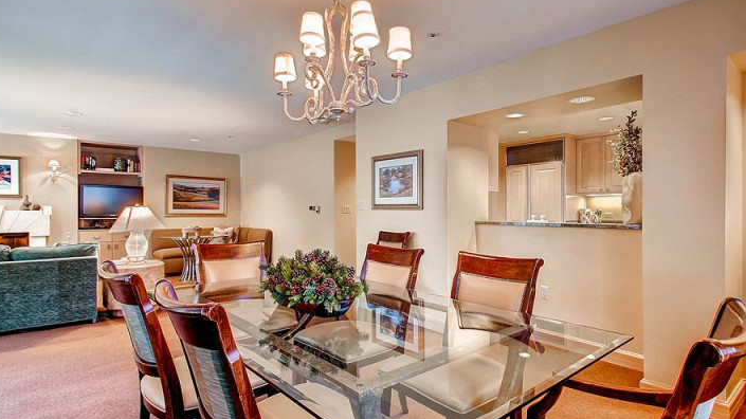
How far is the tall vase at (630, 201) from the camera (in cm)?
285.9
